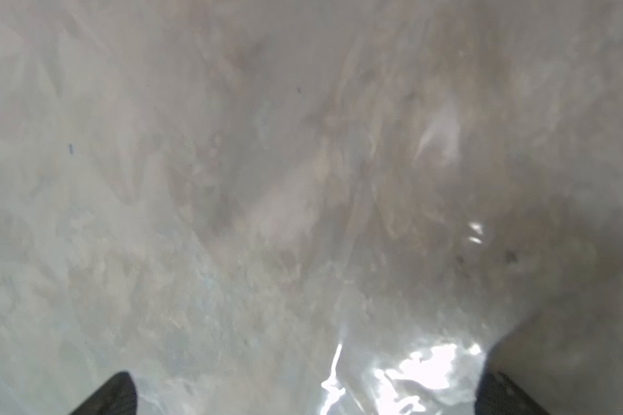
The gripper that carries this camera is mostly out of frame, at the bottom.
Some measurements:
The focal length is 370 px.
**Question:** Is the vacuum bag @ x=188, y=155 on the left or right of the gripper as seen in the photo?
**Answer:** left

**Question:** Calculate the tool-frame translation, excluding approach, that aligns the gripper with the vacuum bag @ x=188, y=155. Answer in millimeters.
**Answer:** 40 left / 45 up

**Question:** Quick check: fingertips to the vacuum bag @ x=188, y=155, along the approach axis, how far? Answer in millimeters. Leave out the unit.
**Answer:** 50

